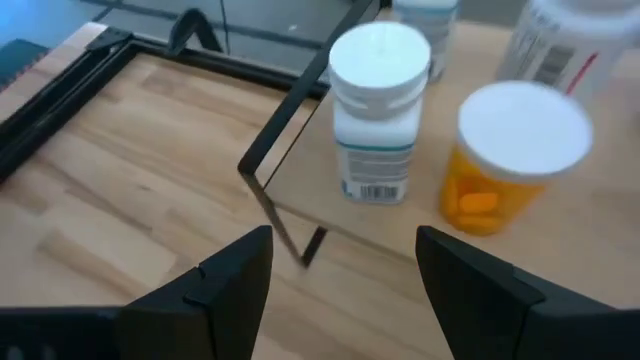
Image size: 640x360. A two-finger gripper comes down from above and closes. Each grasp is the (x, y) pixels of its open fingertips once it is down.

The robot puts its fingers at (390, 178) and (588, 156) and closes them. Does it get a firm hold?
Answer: No

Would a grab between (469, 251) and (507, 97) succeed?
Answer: Yes

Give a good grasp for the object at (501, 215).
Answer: [[462, 98], [519, 261]]

